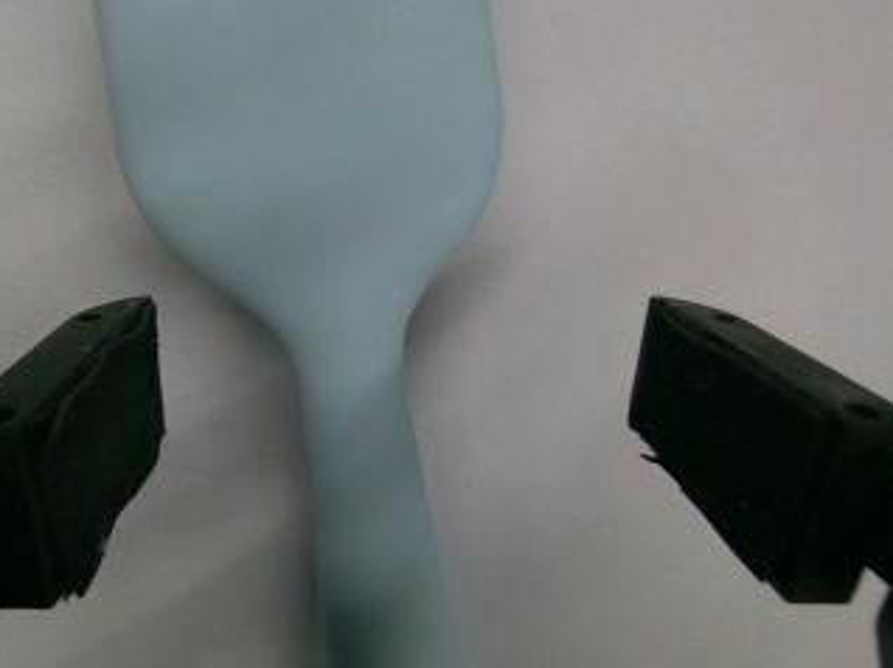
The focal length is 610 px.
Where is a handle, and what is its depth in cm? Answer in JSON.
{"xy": [386, 604], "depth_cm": 11.1}
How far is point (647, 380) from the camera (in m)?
0.09
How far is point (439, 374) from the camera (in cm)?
14.4
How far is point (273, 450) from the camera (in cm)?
13.9
